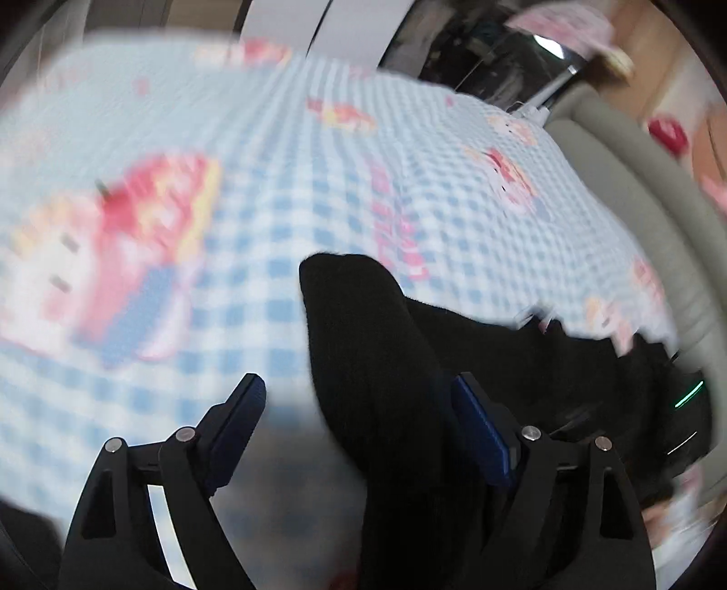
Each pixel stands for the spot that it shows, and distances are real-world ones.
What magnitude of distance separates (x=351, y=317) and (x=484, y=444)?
0.340ft

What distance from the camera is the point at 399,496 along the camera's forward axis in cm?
11.1

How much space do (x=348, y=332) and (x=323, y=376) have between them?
0.029 m

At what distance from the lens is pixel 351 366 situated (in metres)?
0.152

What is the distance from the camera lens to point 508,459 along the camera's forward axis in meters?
0.071

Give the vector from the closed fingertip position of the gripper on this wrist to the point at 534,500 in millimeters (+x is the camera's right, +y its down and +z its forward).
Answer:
(47, 18, -81)

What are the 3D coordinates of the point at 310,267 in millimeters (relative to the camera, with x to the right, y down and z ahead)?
(-32, -24, 184)

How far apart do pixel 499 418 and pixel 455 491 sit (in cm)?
4.7

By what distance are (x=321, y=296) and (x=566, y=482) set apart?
0.164 metres

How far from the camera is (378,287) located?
175 mm

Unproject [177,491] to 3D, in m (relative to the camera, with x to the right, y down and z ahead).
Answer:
(-0.046, 0.048, 0.048)

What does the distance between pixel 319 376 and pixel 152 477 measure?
111 mm

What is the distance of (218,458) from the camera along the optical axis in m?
0.070

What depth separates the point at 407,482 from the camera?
0.113 meters

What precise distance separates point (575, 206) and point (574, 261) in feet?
0.669

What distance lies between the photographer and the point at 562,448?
69mm

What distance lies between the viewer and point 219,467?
69 mm

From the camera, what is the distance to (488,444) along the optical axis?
0.274ft

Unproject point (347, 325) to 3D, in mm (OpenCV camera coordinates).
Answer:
(-7, 12, 165)
